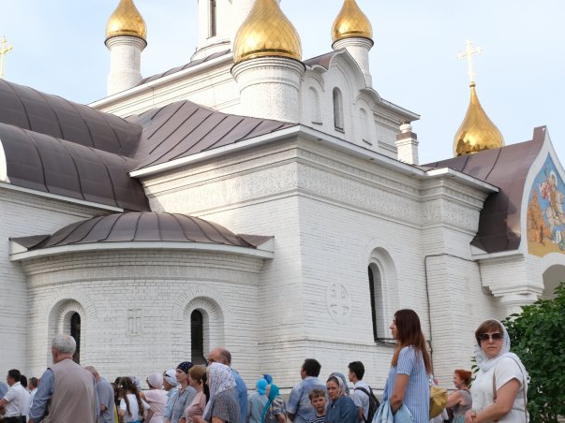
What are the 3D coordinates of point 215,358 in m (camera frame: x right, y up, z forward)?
(-0.58, -1.25, 7.76)

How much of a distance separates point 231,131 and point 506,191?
6881 mm

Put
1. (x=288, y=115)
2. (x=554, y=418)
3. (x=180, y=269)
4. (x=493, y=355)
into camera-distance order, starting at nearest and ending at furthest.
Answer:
1. (x=493, y=355)
2. (x=554, y=418)
3. (x=180, y=269)
4. (x=288, y=115)

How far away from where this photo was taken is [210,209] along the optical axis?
1848 cm

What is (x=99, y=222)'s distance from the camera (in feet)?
54.8

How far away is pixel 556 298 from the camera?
27.7 feet

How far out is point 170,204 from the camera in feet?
63.4

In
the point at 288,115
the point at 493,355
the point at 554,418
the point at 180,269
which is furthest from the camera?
the point at 288,115

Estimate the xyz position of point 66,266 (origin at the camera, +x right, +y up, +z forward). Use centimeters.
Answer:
(-389, -99, 1625)

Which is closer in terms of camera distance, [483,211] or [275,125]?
[275,125]

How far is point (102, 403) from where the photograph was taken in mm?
9236

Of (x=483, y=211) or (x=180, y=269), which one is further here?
(x=483, y=211)

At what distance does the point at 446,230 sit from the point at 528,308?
40.4 ft

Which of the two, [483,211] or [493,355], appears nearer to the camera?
[493,355]

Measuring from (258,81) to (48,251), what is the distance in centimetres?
726

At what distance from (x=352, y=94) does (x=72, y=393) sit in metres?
18.5

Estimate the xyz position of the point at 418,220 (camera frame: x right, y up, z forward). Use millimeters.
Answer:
(2987, -183, 20501)

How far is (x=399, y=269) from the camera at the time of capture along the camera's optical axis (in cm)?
1950

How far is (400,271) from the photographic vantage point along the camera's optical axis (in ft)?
64.1

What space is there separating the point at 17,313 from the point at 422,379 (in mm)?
11985

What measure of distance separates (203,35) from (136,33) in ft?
8.11

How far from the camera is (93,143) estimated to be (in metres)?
21.0

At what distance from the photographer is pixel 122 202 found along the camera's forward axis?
19.0 meters
